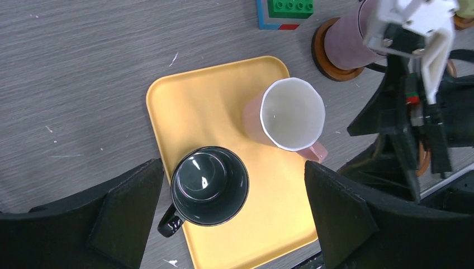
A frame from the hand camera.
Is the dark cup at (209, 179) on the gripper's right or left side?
Left, as far as I can tell.
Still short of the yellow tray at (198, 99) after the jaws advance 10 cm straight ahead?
yes
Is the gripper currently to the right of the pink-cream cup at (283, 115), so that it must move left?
no
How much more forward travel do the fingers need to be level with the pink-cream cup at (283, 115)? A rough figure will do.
Looks like 17 cm.
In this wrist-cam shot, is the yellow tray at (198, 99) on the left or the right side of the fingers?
Left, as far as I can tell.
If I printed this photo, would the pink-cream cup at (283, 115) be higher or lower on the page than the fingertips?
In the photo, the pink-cream cup at (283, 115) appears higher than the fingertips.
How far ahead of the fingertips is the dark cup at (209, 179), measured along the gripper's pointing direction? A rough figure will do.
Roughly 9 cm ahead of the tips.
